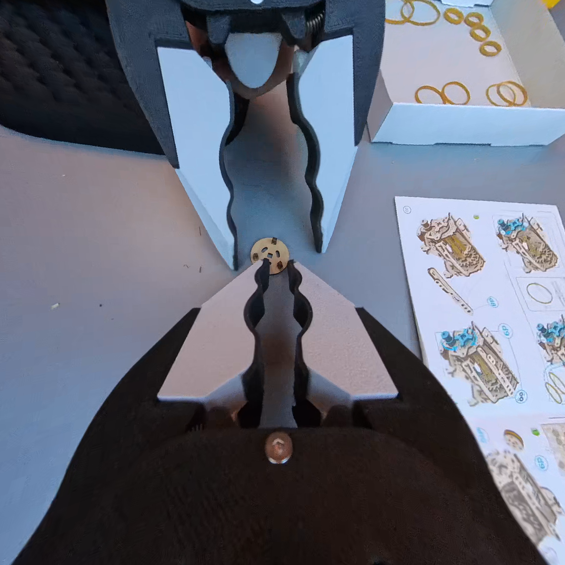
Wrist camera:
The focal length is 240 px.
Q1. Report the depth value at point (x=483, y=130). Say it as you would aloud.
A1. one hundred ninety millimetres

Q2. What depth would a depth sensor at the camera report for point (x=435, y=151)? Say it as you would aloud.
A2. one hundred ninety-nine millimetres

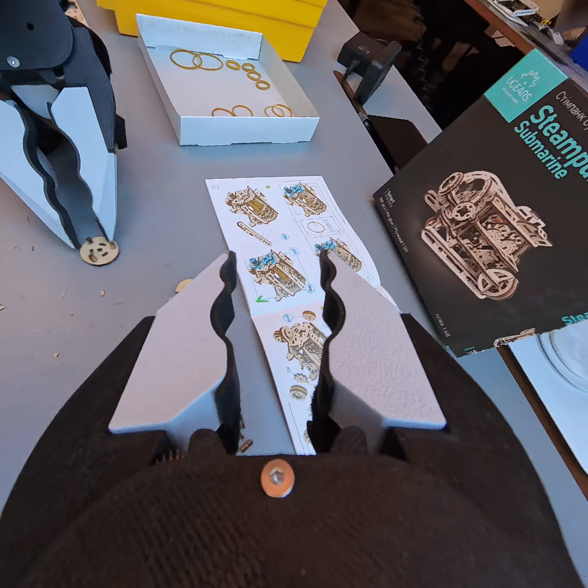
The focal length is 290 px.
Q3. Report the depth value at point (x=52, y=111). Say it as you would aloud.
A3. one hundred seventy-one millimetres

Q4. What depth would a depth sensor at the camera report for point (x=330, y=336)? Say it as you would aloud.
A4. eighty-seven millimetres

